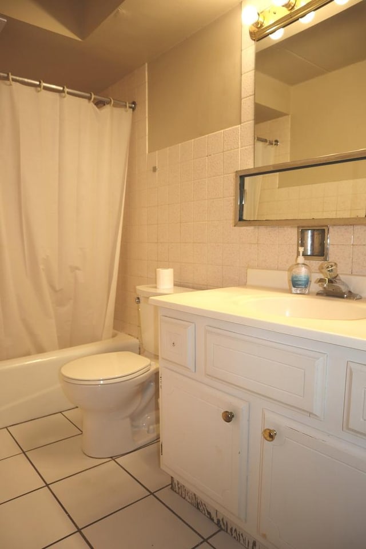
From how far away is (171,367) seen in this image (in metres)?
1.33

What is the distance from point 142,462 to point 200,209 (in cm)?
124

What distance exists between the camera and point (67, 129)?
6.96 ft

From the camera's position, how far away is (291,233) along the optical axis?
1.50 meters

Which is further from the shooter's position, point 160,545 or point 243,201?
point 243,201

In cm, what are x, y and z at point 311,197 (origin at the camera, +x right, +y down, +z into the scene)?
(49, -30, 141)

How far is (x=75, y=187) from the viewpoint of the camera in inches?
86.8

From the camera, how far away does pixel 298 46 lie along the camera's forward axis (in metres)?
1.45

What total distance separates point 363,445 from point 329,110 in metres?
1.13

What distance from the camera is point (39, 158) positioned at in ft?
6.69

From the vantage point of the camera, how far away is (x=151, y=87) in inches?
88.6

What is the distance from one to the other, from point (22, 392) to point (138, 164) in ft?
5.01

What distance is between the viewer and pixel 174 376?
131 cm

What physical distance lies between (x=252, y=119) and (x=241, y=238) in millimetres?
533

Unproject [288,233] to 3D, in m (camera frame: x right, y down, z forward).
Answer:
(0.44, -0.17, 1.52)

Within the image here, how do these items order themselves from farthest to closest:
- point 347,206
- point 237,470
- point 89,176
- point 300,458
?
point 89,176
point 347,206
point 237,470
point 300,458

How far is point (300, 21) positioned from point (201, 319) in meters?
1.22

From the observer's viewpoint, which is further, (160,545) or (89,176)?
(89,176)

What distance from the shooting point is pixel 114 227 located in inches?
94.4

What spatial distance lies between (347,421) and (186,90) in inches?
71.3

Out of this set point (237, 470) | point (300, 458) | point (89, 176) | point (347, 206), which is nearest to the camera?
point (300, 458)

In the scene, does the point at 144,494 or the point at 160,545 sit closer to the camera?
the point at 160,545

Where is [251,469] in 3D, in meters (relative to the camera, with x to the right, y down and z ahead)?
(0.20, 0.56, 1.06)
